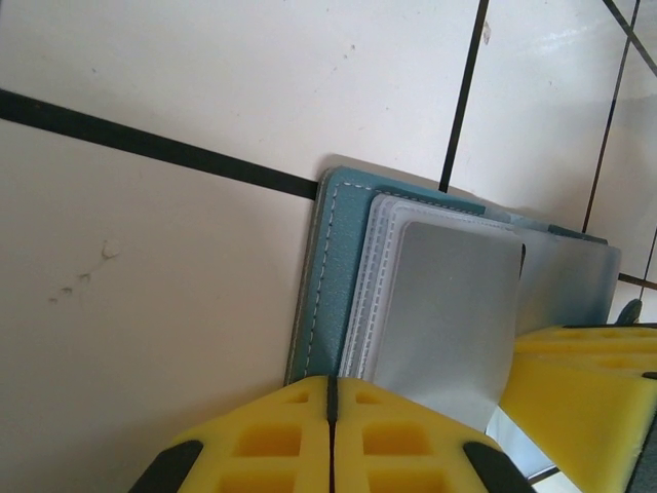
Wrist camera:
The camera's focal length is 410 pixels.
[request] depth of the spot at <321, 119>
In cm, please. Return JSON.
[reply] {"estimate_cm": 8.6}
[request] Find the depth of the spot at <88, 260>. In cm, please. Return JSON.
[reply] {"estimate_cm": 6.4}
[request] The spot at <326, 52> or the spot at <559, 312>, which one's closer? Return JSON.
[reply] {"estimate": "spot at <326, 52>"}
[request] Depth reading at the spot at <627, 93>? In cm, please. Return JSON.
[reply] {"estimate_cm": 17.8}
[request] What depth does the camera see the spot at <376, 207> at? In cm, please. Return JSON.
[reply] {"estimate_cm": 9.1}
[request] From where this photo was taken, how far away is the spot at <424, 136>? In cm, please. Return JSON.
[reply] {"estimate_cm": 10.5}
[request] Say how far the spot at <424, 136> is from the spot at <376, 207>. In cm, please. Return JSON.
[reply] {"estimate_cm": 2.8}
